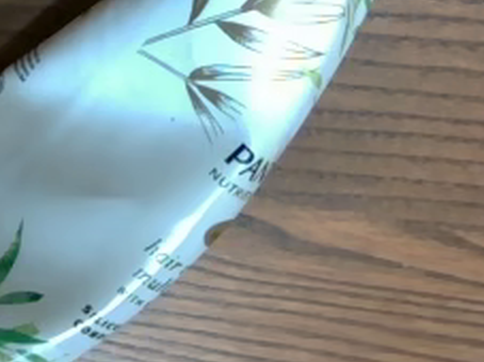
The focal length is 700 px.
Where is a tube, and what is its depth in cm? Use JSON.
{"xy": [97, 169], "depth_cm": 14.7}
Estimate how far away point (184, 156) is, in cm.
14.3
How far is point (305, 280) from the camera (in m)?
0.215
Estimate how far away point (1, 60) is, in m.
0.180
